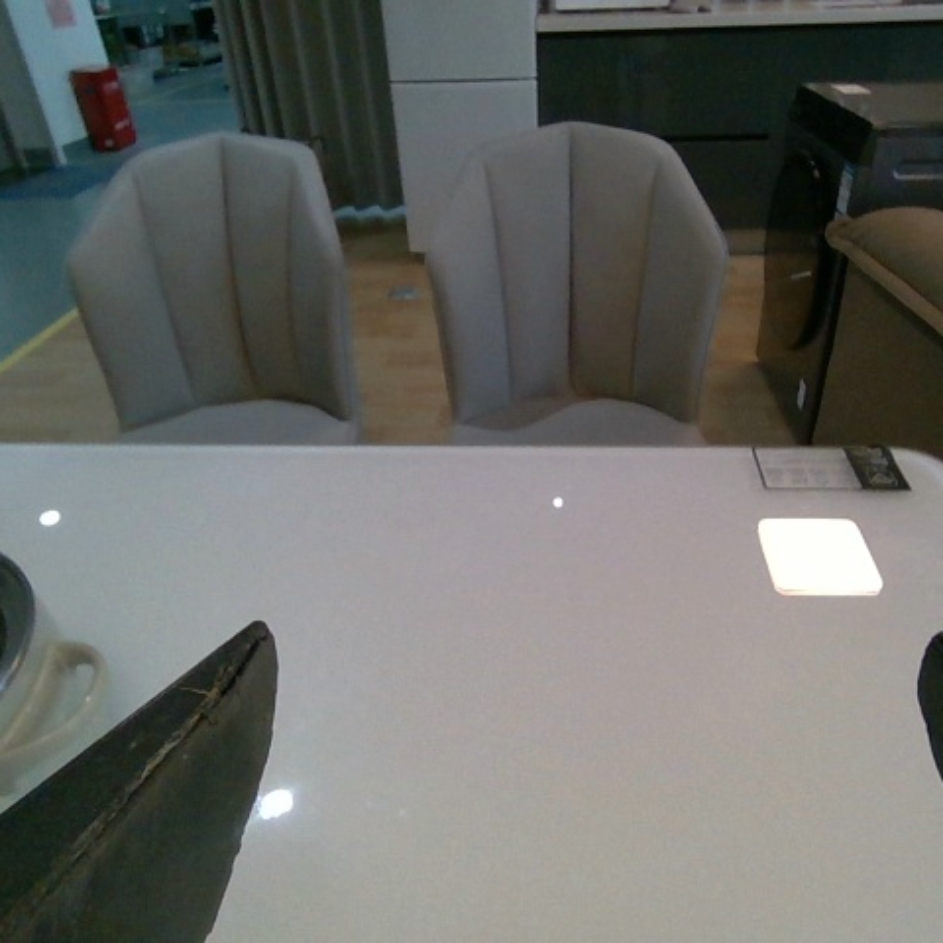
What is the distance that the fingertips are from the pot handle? 35.9 cm
